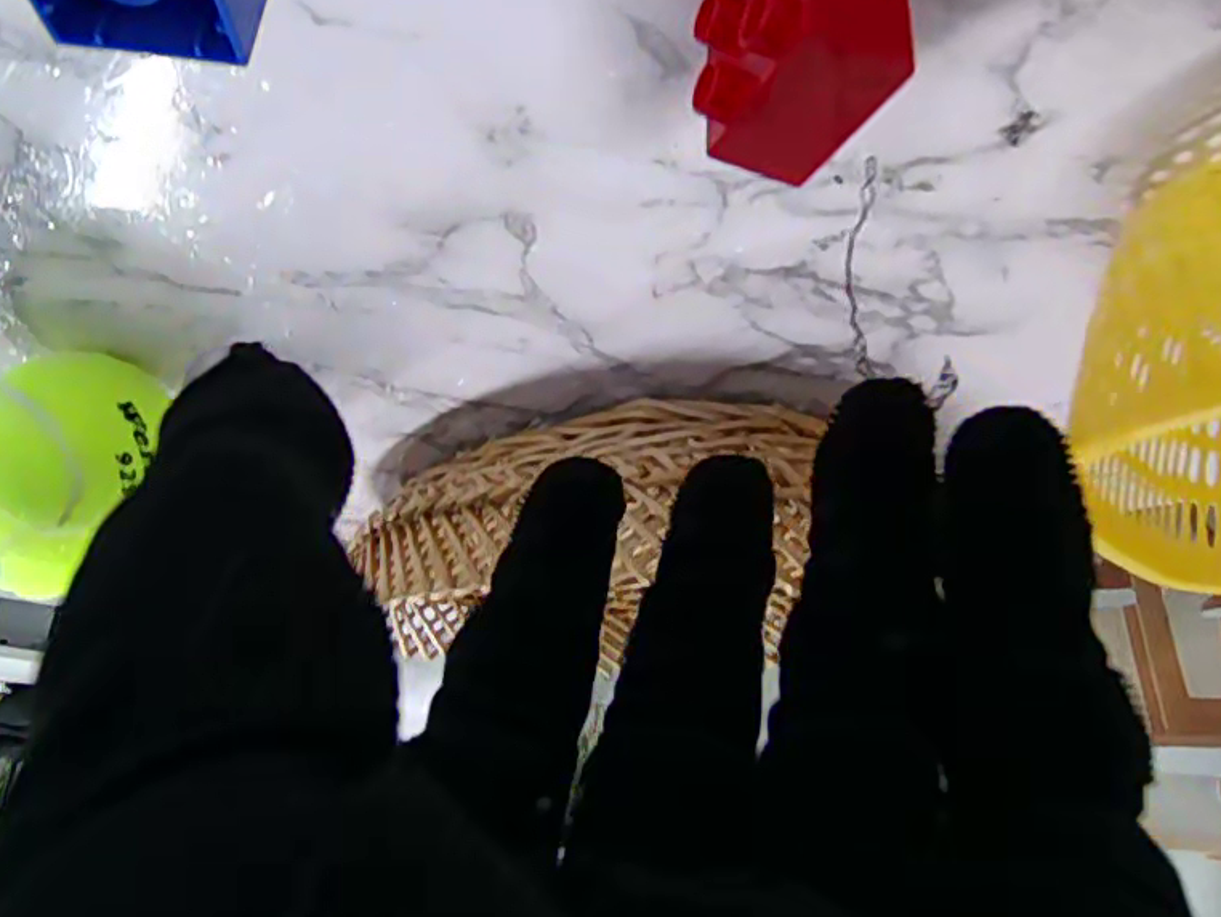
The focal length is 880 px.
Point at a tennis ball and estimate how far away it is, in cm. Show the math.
Position in the image: (61, 427)
Edge pixels: (18, 520), (101, 355)
Apparent span = √((101 − 18)² + (520 − 355)²) = 185 px
Real span ≈ 5.9 cm
Depth = focal length × real span ÷ apparent span = 880 × 5.9 ÷ 185 = 28.1 cm
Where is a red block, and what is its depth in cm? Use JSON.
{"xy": [801, 26], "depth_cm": 12.6}
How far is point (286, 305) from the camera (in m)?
0.271
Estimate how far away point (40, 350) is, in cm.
31.2
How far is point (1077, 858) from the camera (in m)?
0.087
